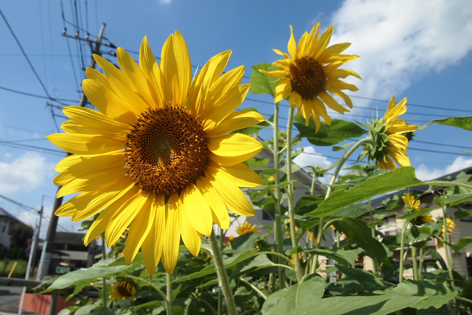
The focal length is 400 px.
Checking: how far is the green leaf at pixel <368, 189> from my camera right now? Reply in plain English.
That's 61.2 cm.
